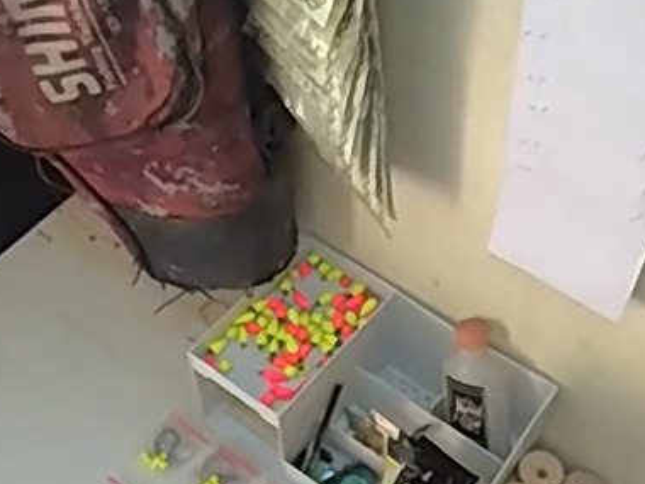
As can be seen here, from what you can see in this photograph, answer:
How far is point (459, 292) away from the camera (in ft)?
2.261

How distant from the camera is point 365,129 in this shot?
1.832 ft

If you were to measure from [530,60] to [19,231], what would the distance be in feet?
1.770

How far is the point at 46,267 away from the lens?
2.840 feet

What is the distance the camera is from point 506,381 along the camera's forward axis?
0.698 meters

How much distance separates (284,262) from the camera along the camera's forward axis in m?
0.728

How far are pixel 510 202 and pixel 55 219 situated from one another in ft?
1.617

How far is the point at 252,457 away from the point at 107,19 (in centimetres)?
36.5

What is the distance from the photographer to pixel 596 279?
0.570 m

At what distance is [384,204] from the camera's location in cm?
61.0

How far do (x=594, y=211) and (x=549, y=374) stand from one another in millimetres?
185

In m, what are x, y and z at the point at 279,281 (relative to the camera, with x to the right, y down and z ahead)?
(-0.034, 0.031, 0.750)

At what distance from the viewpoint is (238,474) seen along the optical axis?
0.739m

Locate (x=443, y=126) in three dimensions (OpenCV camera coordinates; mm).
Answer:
(74, -69, 605)

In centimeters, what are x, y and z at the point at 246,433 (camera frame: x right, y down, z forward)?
(-6.0, 15.3, 75.6)

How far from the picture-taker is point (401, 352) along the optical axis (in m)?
0.795

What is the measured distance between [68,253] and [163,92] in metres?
0.355

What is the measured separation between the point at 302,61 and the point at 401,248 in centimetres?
21.2
